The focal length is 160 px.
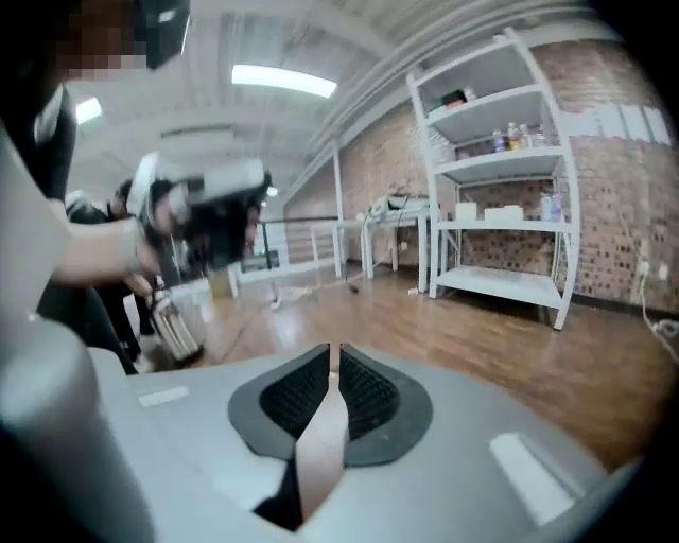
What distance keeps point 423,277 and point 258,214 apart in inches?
53.41

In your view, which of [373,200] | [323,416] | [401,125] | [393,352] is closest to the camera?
[323,416]

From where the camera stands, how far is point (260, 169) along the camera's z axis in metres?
0.123

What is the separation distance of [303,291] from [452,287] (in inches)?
56.98

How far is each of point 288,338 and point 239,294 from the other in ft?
4.170

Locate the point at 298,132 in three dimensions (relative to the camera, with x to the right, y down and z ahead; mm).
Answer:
(-718, -2410, 2312)

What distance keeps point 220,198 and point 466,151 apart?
189.1 centimetres

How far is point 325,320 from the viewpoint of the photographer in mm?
1046

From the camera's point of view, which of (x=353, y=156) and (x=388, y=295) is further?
(x=353, y=156)

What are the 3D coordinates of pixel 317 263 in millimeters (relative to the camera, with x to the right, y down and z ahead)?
(-377, -68, 2814)

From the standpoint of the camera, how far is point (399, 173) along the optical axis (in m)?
1.747

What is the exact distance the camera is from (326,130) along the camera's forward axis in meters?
2.319

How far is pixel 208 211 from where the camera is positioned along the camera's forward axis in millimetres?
121

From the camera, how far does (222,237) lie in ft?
0.466

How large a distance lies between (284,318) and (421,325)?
918mm

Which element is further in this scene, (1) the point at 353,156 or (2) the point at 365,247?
(1) the point at 353,156

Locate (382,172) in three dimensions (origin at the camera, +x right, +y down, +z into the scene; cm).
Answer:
(59.2, -129.8, 196.6)

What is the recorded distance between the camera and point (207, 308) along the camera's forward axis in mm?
1372

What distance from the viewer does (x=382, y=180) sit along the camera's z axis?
2.002 m

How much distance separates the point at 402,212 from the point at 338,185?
1.977m

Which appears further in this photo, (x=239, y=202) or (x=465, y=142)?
(x=465, y=142)

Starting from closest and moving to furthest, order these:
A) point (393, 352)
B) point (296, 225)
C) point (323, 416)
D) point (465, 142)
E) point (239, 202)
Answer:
point (239, 202)
point (323, 416)
point (393, 352)
point (465, 142)
point (296, 225)

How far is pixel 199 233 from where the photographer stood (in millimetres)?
129
